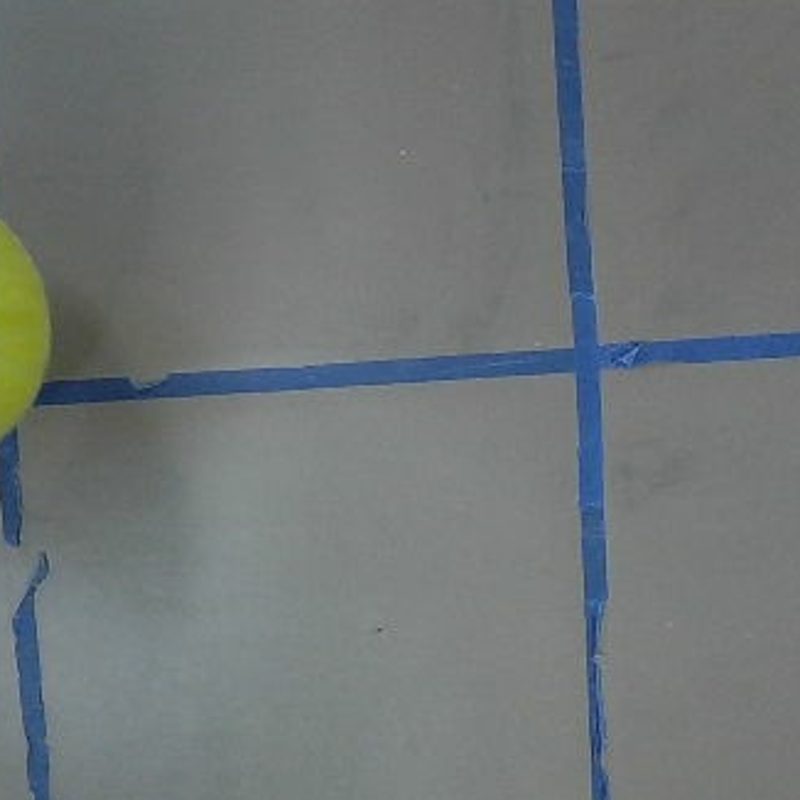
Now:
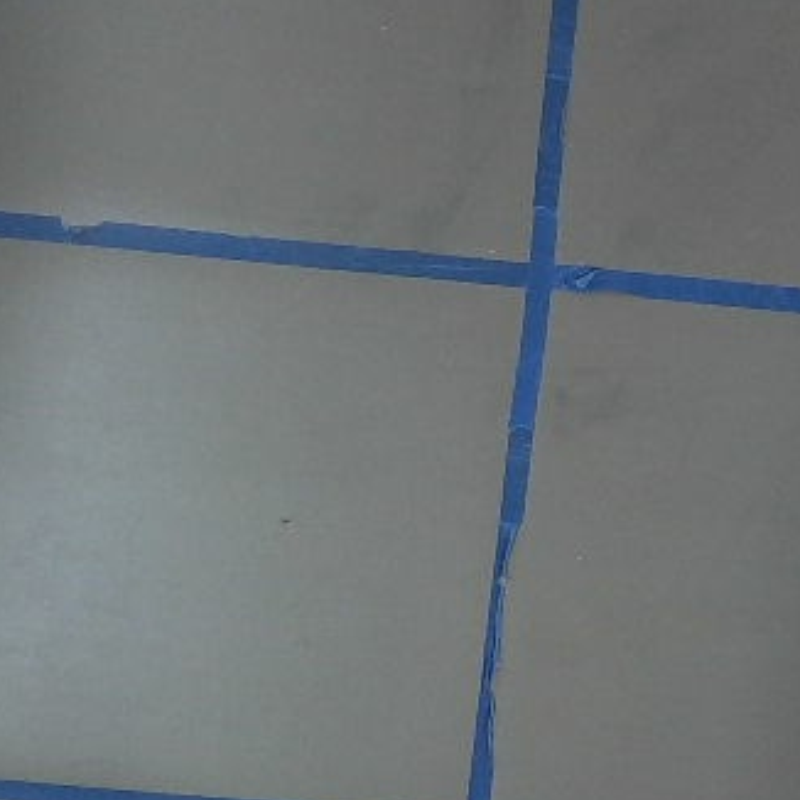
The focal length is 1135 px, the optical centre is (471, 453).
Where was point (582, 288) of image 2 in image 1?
[629, 363]
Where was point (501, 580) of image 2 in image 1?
[595, 657]
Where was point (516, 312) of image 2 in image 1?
[569, 397]
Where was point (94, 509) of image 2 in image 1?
[196, 645]
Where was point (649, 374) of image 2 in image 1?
[707, 435]
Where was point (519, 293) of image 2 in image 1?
[569, 378]
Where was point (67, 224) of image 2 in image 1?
[136, 382]
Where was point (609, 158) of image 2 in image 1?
[635, 236]
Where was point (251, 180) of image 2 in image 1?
[299, 313]
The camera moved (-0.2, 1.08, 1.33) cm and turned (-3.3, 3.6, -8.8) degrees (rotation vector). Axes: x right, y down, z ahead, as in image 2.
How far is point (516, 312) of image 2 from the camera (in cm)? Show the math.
In image 1: (569, 397)
Lens distortion: small
Without the rotation = (569, 397) rotated by (3.3, -3.6, 8.8) degrees = (510, 342)
Shift in y = 342 − 312 = 30 px
Pixels from centre = 342 − 453 = -111 px
Depth = (focal length × move down − pixels from centre × move ahead) ÷ shift = (1135 × 1.08 − (-111) × 1.33) ÷ 30 = (1225.8 − (-147.63)) ÷ 30 = 1373.43 ÷ 30 = 45.8 cm
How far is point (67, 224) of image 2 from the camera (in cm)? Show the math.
In image 1: (136, 382)
Lens distortion: small
Without the rotation = (136, 382) rotated by (3.3, -3.6, 8.8) degrees = (75, 257)
Shift in y = 257 − 224 = 33 px
Pixels from centre = 257 − 453 = -196 px
Depth = (focal length × move down − pixels from centre × move ahead) ÷ shift = (1135 × 1.08 − (-196) × 1.33) ÷ 33 = (1225.8 − (-260.68)) ÷ 33 = 1486.48 ÷ 33 = 45.0 cm
